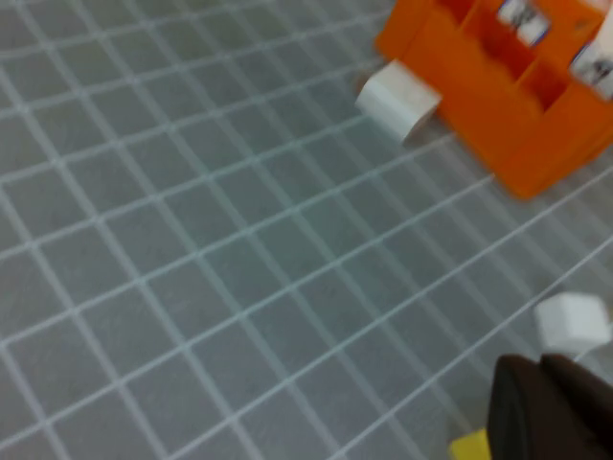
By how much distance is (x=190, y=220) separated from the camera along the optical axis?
368mm

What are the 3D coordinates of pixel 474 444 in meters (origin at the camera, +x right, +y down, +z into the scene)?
(0.093, 0.109, 0.319)

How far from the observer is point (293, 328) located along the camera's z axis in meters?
0.35

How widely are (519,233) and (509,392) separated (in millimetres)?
372

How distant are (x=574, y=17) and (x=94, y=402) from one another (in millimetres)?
385

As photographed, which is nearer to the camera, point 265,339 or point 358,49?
point 265,339

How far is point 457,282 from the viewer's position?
0.41m

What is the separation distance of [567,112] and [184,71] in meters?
0.28

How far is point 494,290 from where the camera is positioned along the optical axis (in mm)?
413

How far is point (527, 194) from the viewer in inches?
18.33

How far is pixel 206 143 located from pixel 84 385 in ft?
0.60

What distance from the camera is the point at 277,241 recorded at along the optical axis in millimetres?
379

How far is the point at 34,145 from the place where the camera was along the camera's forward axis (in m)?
0.36

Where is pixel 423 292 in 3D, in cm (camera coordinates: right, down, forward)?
(8.1, 3.3, 39.2)

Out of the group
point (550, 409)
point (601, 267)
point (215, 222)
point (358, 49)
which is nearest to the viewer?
point (550, 409)

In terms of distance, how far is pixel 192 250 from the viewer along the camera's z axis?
35.7 cm

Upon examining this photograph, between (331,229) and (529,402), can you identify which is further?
(331,229)

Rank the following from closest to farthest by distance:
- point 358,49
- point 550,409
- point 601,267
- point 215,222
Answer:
point 550,409 < point 215,222 < point 601,267 < point 358,49

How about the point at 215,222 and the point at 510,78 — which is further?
the point at 510,78

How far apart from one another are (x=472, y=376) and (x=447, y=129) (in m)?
0.22

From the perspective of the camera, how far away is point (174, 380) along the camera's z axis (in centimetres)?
31.2

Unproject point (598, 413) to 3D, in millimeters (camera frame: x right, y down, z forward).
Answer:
(47, 27, 93)

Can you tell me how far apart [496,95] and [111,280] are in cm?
32.4
